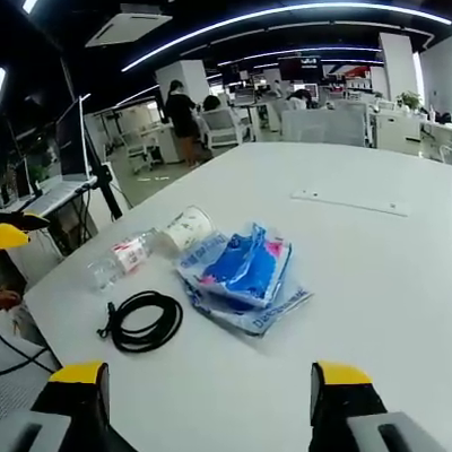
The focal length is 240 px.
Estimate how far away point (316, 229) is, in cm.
41.0
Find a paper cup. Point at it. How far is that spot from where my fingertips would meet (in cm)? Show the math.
Where the fingertips would meet: pixel (222, 355), depth ≈ 12.8 cm
Paper cup: pixel (193, 225), depth ≈ 43.0 cm
Ahead = object depth - fingertip depth = 43.0 - 12.8 = 30.2 cm
Right of the fingertips ≈ -2.8 cm
Down from the fingertips ≈ -11.6 cm
Straight-line distance = sqrt(ahead^2 + right^2 + down^2) = sqrt(30.2^2 + (-2.8)^2 + (-11.6)^2) = 32.5 cm
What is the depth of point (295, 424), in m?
0.18
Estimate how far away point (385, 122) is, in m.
1.81
